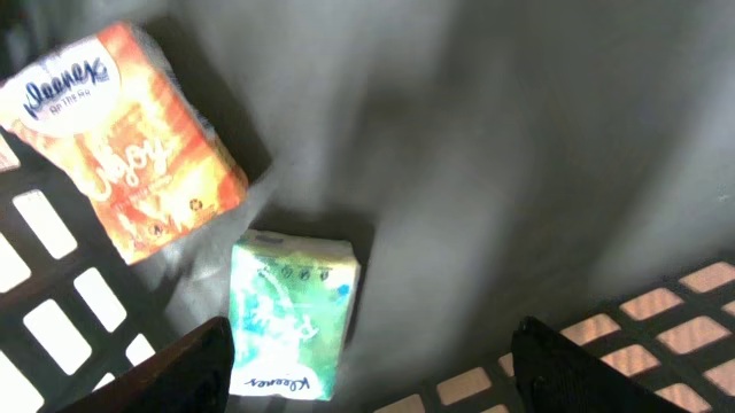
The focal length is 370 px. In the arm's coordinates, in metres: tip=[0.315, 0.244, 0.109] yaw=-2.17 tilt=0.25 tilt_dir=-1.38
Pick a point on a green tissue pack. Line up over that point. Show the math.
Green tissue pack: at (294, 271)
Spot straight below the gripper: (334, 225)
Gap right in the picture ≈ -0.020 m
Gap up in the picture ≈ -0.010 m
Picture right, in the arm's axes = (cos(yaw), sin(yaw)) = (cos(-2.17), sin(-2.17)) = (-0.564, -0.826)
Picture up, in the arm's axes = (-sin(yaw), cos(yaw)) = (0.826, -0.564)
Move = gap right × picture right + gap up × picture up = -0.020 × (-0.564, -0.826) + (-0.010) × (0.826, -0.564) = (0.003, 0.022) m
New position = tip + move = (0.315, 0.244) + (0.003, 0.022) = (0.318, 0.266) m
Distance to move = √(0.003² + 0.022²) = 0.022 m
Lined up to begin with (within 0.02 m)? 0.022 ≥ 0.02, so no
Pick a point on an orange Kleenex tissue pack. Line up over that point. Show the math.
Orange Kleenex tissue pack: at (95, 107)
Spot straight below the gripper: (334, 225)
Gap right in the picture ≈ -0.083 m
Gap up in the picture ≈ 0.056 m
Picture right, in the arm's axes = (cos(yaw), sin(yaw)) = (cos(-2.17), sin(-2.17)) = (-0.564, -0.826)
Picture up, in the arm's axes = (-sin(yaw), cos(yaw)) = (0.826, -0.564)
Move = gap right × picture right + gap up × picture up = -0.083 × (-0.564, -0.826) + 0.056 × (0.826, -0.564) = (0.093, 0.037) m
New position = tip + move = (0.315, 0.244) + (0.093, 0.037) = (0.408, 0.281) m
Distance to move = √(0.093² + 0.037²) = 0.100 m
Lined up to begin with (within 0.02 m)? 0.100 ≥ 0.02, so no
